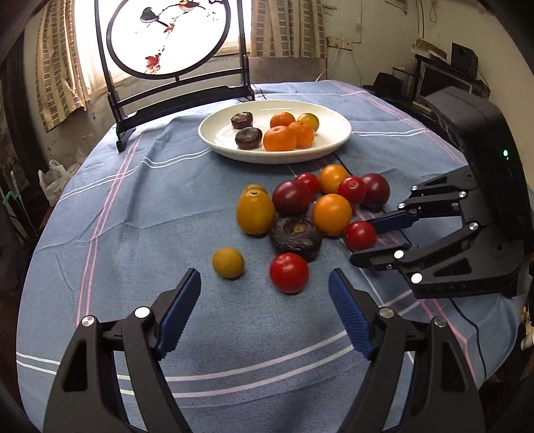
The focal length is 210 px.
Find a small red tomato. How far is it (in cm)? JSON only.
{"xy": [288, 271], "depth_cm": 14.2}
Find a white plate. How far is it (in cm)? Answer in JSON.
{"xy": [216, 130], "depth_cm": 33.5}
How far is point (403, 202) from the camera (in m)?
0.16
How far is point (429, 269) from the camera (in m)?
0.09
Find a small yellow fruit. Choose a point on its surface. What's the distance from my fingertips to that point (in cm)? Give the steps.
Where the fingertips would meet: pixel (263, 272), depth ≈ 13.1 cm
Small yellow fruit: pixel (229, 263), depth ≈ 15.6 cm
Forward = object depth - fingertip depth = 15.6 - 13.1 = 2.5 cm
Right of the fingertips ≈ -2.7 cm
Down from the fingertips ≈ 0.0 cm
Distance = sqrt(forward^2 + right^2 + down^2) = sqrt(2.5^2 + (-2.7)^2 + 0.0^2) = 3.7 cm
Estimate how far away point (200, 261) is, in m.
0.18
